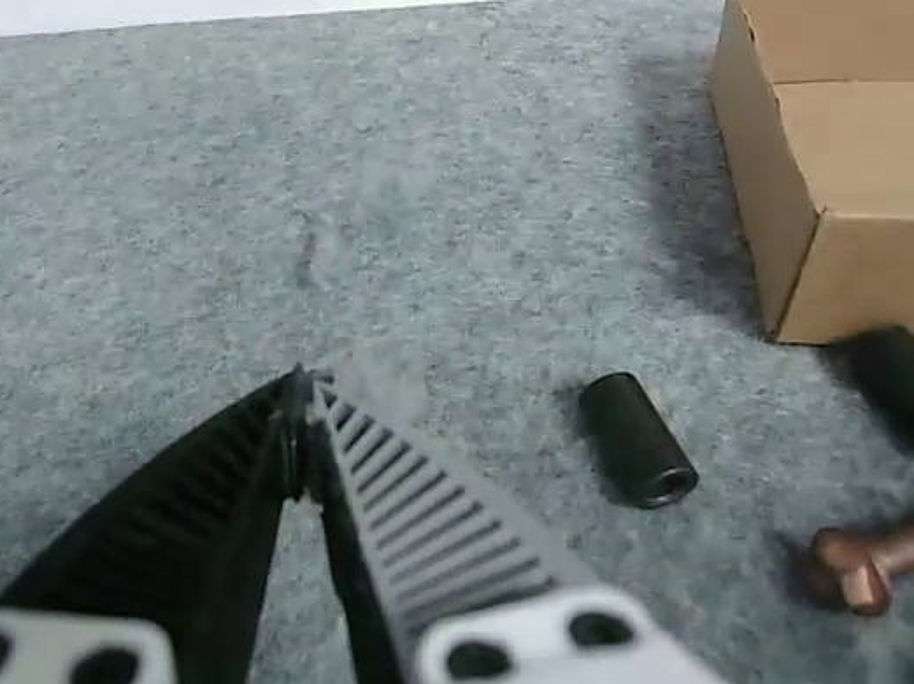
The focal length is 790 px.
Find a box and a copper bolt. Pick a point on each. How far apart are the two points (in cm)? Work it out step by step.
Box: pixel (814, 57), depth: about 32.3 cm
Copper bolt: pixel (853, 565), depth: about 17.7 cm
Difference across the image: about 17.0 cm
Depth difference = 32.3 - 17.7 = 14.6 cm
Total distance = sqrt(difference across the image^2 + depth difference^2) = sqrt(17.0^2 + 14.6^2) = 22.4 cm
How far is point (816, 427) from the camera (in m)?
0.22
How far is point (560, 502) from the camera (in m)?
0.21
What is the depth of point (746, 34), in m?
0.29
